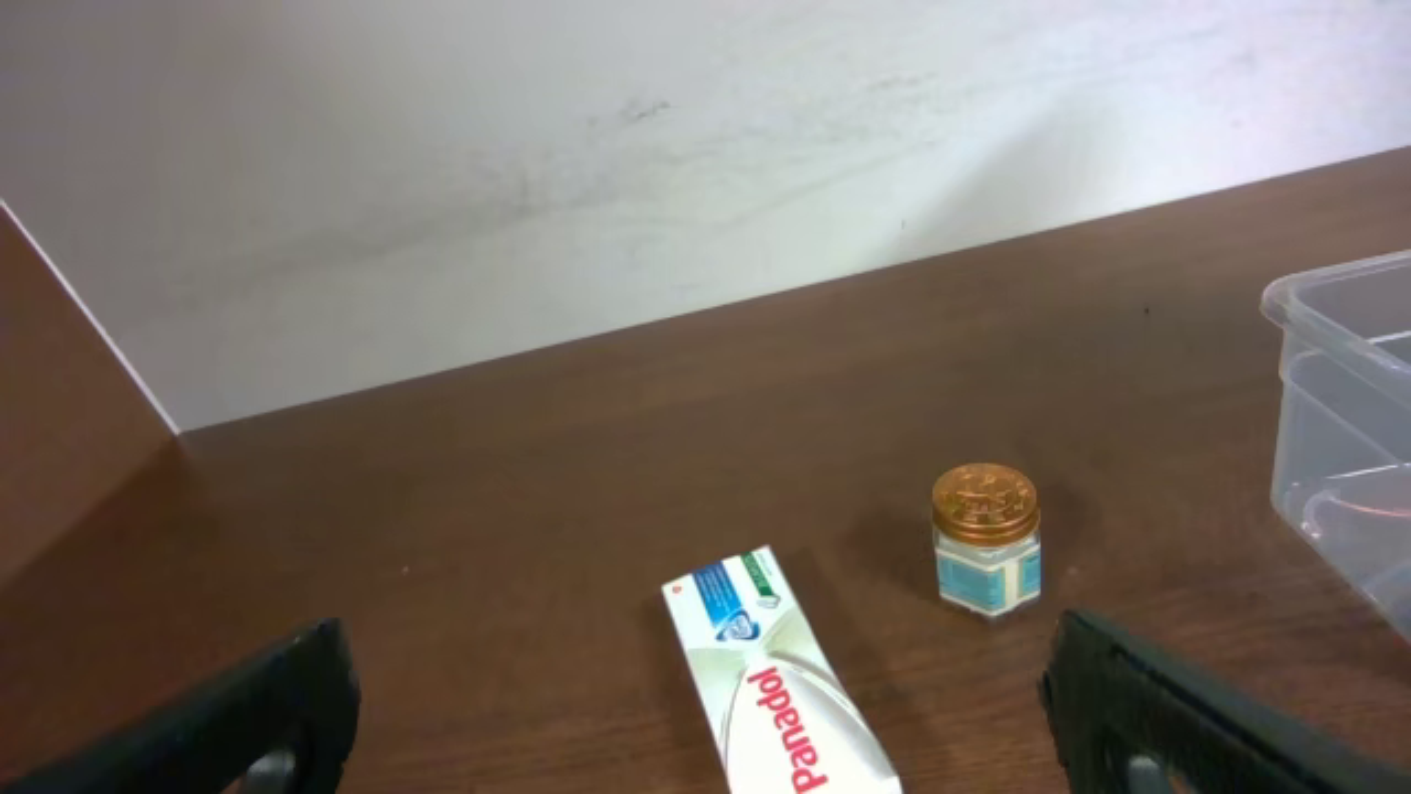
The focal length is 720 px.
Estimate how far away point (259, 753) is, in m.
0.07
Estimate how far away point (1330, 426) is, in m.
0.26
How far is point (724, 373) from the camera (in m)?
0.53
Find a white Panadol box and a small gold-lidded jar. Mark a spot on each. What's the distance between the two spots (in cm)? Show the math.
White Panadol box: pixel (796, 742), depth ≈ 23.4 cm
Small gold-lidded jar: pixel (982, 495), depth ≈ 27.7 cm
Difference across the image ≈ 10.8 cm
Depth difference = 27.7 − 23.4 = 4.3 cm
Distance = √(difference across the image² + depth difference²) = √(10.8² + 4.3²) = 11.6 cm
